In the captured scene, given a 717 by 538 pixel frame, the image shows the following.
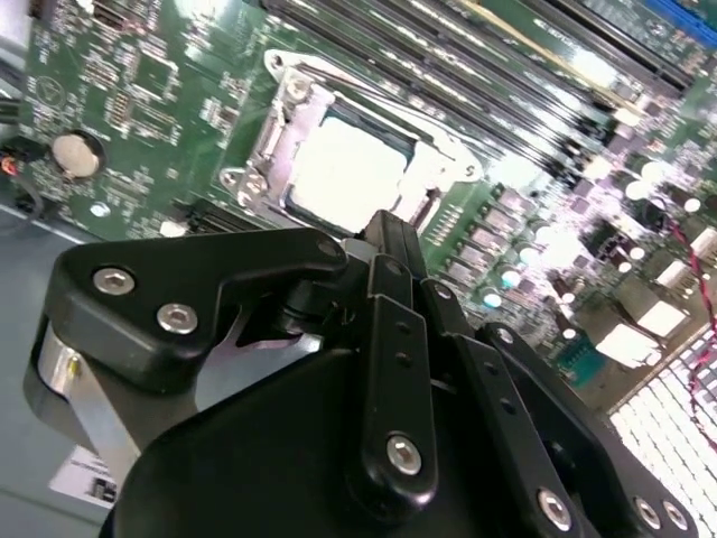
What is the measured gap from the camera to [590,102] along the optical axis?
0.18 m

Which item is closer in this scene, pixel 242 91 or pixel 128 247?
pixel 128 247

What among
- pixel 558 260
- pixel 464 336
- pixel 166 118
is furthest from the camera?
pixel 558 260

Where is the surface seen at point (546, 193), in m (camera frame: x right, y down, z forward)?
(0.087, -0.033, 0.202)

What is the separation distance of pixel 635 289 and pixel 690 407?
0.181ft

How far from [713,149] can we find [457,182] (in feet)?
0.36

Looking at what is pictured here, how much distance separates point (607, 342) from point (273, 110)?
18.3cm

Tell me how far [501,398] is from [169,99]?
182 millimetres

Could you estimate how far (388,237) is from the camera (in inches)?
5.72

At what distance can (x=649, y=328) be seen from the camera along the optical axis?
200mm

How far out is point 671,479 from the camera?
0.17 meters

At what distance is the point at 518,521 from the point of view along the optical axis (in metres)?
0.06

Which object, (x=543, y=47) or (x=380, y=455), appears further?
(x=543, y=47)

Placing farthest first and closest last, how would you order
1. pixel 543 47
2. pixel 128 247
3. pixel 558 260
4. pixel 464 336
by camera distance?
pixel 558 260 → pixel 543 47 → pixel 464 336 → pixel 128 247

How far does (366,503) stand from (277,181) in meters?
0.16

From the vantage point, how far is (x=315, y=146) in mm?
191

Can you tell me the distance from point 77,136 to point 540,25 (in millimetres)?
201

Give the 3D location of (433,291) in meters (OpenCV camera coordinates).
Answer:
(0.022, 0.008, 0.126)

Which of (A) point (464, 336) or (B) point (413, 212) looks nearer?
(A) point (464, 336)

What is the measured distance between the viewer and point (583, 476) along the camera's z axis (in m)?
0.09

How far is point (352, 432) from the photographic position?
6.9 centimetres

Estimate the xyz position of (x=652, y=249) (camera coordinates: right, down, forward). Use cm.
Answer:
(14.2, -0.8, 21.2)

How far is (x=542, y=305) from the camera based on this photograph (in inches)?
9.08
